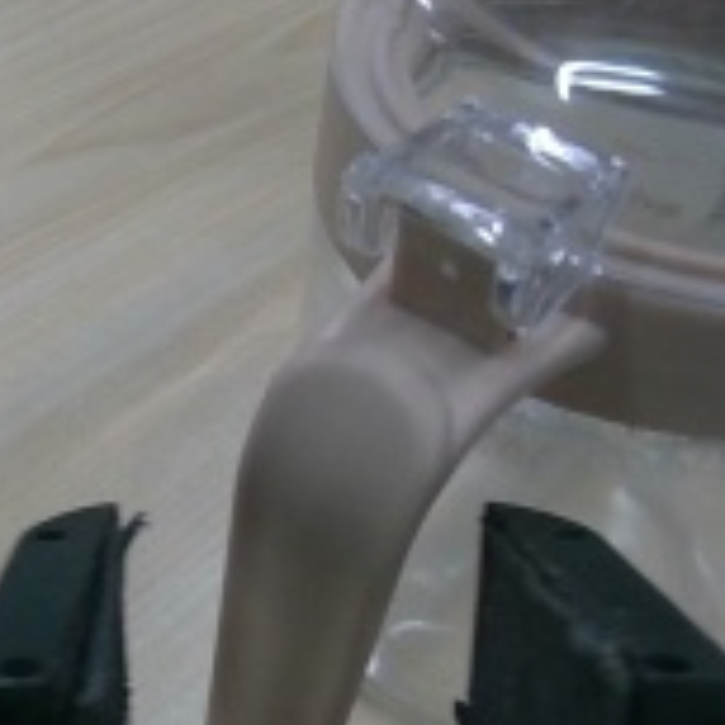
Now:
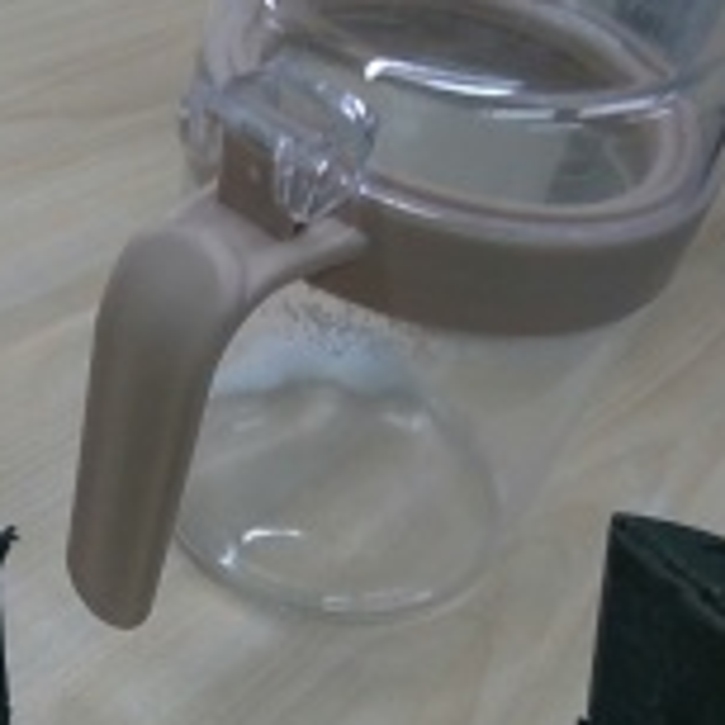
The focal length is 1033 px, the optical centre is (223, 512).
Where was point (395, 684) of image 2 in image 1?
out of view
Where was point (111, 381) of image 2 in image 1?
[262, 561]
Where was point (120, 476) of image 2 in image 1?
[279, 670]
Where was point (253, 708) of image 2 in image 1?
out of view
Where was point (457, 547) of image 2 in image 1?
hidden
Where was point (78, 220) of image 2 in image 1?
[165, 262]
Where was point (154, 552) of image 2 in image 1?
out of view
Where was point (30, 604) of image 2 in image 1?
out of view
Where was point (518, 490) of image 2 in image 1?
out of view
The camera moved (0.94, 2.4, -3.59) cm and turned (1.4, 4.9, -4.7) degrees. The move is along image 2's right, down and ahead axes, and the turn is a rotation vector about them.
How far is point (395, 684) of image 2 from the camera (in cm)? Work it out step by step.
In image 1: out of view, so can't triangulate
Depth by eye ~ 19.7 cm
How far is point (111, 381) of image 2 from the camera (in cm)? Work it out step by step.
In image 1: (262, 561)
Lens distortion: small
With the camera's turn undone = (262, 561) rotated by (-1.4, -4.9, 4.7) degrees = (168, 586)
Shift in y = 586 - 381 = 205 px
Pixels from centre = 586 - 512 = 74 px
Depth = (focal length * move down - pixels from centre * move ahead) / shift = (1033 * 2.4 - 74 * (-3.59)) / 205 = (2479.2 - (-265.66)) / 205 = 2744.86 / 205 = 13.4 cm
